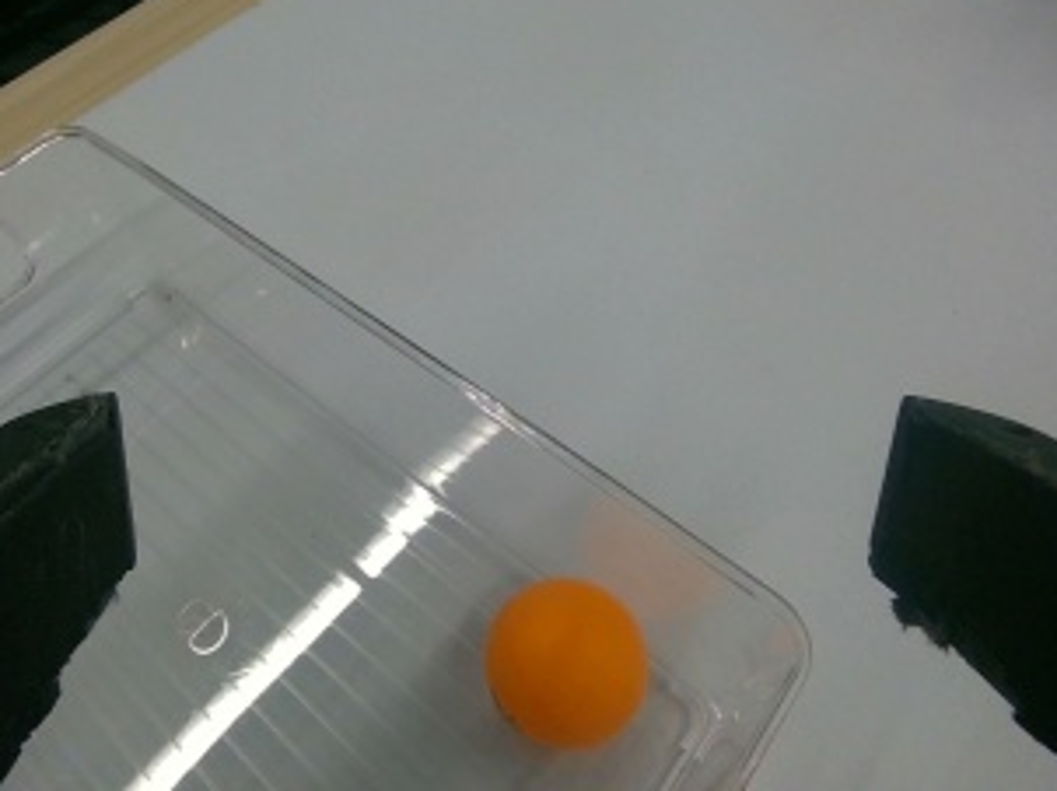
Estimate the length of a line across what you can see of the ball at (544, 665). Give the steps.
Physical size: about 4.0 cm
Edges: (484, 665), (649, 665)
Apparent size = 649 - 484 = 165 px
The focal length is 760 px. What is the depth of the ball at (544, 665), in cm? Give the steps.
Depth = focal length * physical size / apparent size = 760 * 4.0 / 165 = 18.4 cm
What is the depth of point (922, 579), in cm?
8.2
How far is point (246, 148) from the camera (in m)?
0.36
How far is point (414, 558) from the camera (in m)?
0.24
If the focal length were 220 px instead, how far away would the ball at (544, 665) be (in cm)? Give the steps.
Depth = focal length * physical size / apparent size = 220 * 4.0 / 165 = 5.3 cm
